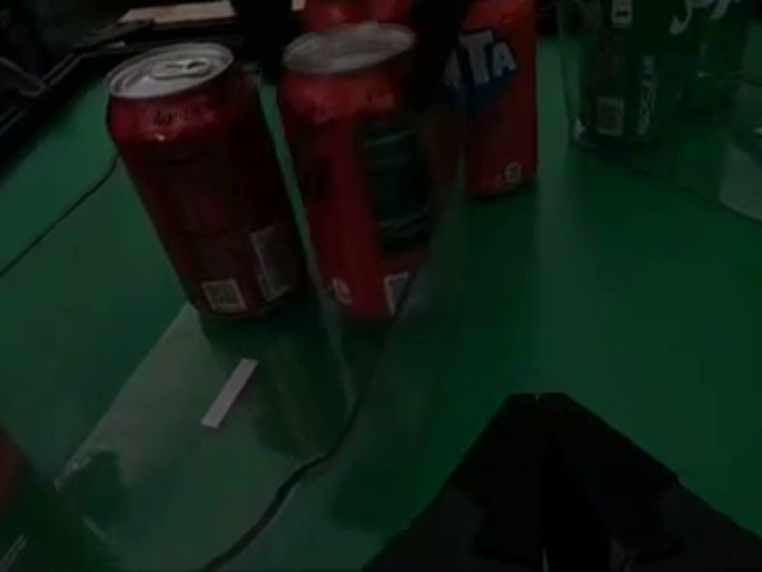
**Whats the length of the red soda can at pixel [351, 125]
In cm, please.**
12.5

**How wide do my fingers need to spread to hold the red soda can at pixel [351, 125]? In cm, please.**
5.4

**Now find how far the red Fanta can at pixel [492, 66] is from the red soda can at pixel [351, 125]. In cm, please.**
13.7

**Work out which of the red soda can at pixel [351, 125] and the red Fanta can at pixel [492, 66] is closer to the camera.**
red soda can

